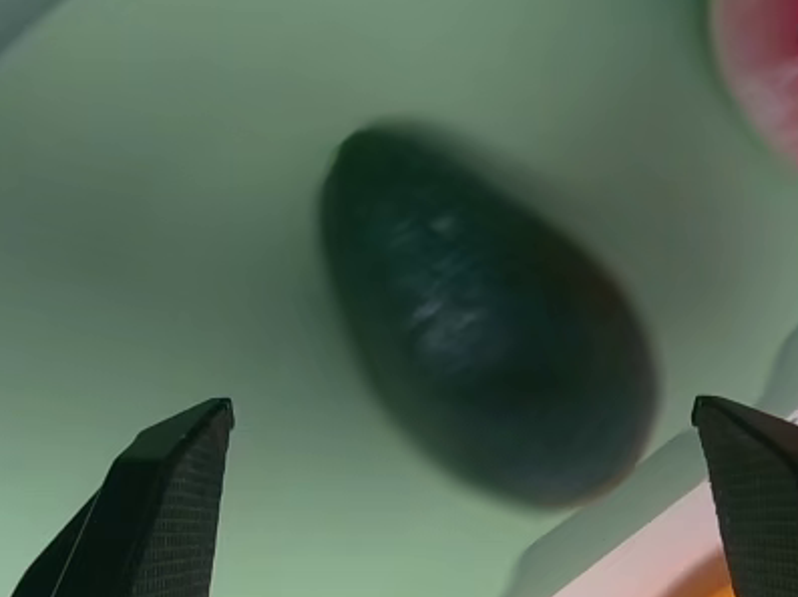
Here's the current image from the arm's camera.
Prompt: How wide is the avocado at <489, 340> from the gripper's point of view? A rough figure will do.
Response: 6 cm

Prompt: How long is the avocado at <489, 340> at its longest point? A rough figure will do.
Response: 10 cm

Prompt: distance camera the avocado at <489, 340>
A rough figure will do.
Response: 17 cm

